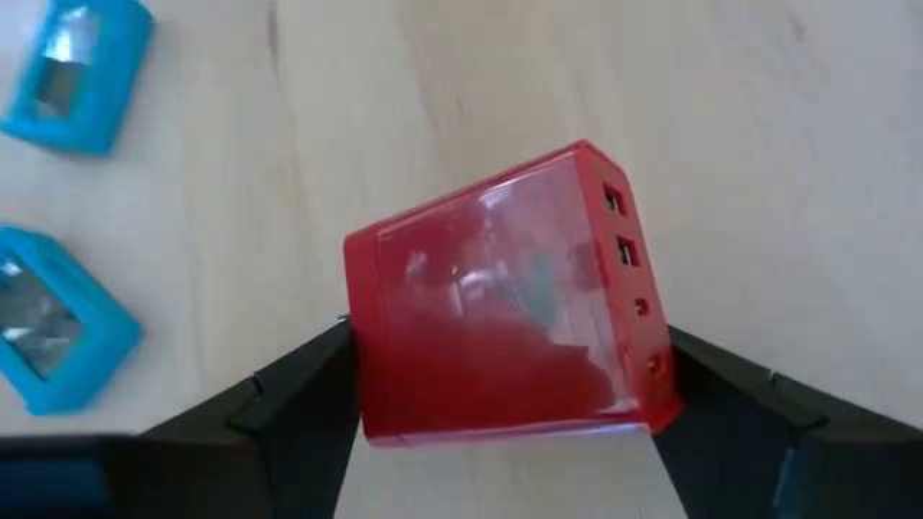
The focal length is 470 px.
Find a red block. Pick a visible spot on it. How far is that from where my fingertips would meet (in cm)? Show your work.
Where the fingertips would meet: at (505, 336), depth ~ 10.9 cm
Red block: at (511, 325), depth ~ 8.0 cm
Ahead = object depth - fingertip depth = 8.0 - 10.9 = -2.9 cm
Right of the fingertips ~ -0.2 cm
Down from the fingertips ~ -0.7 cm
Straight-line distance = sqrt(ahead**2 + right**2 + down**2) = sqrt((-2.9)**2 + (-0.2)**2 + (-0.7)**2) = 3.0 cm
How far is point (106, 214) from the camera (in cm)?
17.8
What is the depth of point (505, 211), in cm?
8.2
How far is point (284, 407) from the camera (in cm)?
6.5
